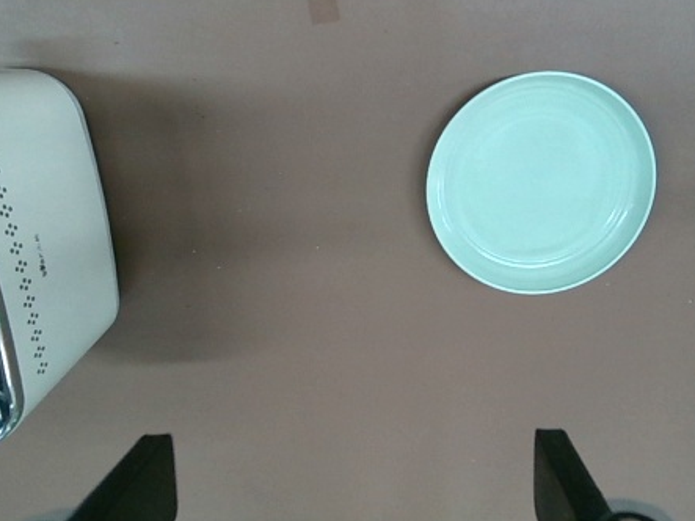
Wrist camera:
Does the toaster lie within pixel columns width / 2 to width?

No

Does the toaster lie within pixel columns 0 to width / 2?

Yes

